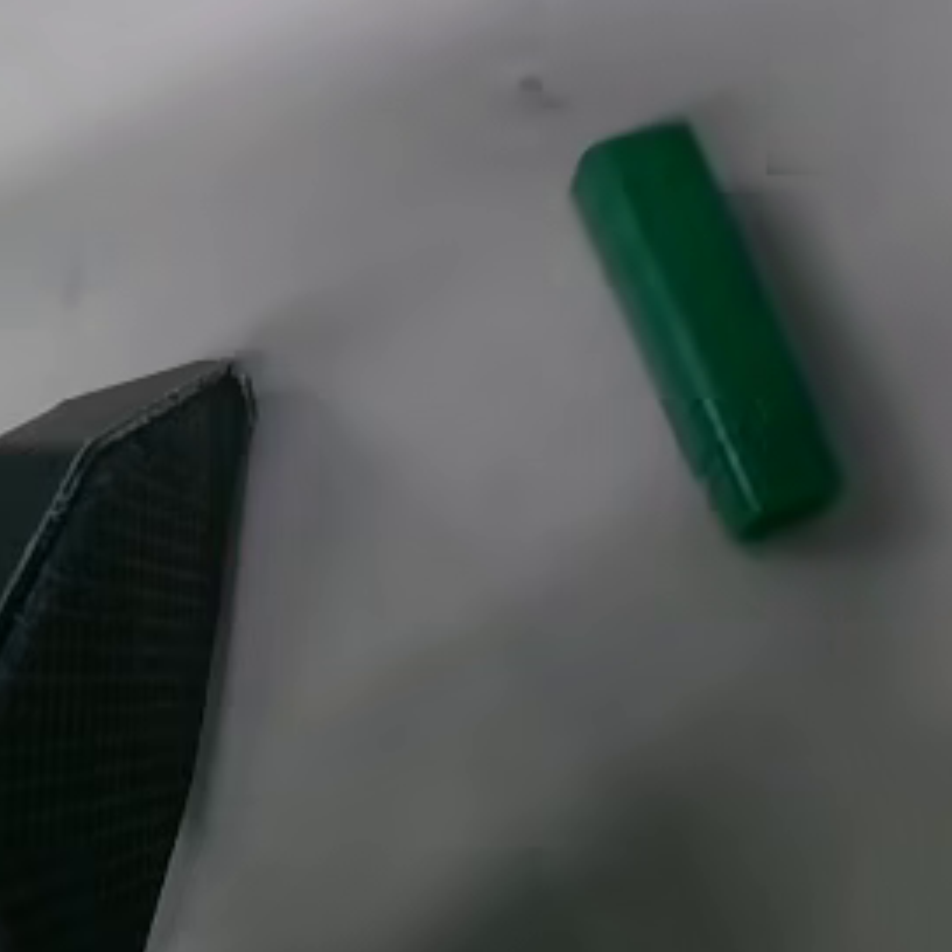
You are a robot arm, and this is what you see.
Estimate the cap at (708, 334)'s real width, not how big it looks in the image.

11 millimeters

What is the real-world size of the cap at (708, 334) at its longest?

34 millimeters

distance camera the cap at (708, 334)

104 millimeters

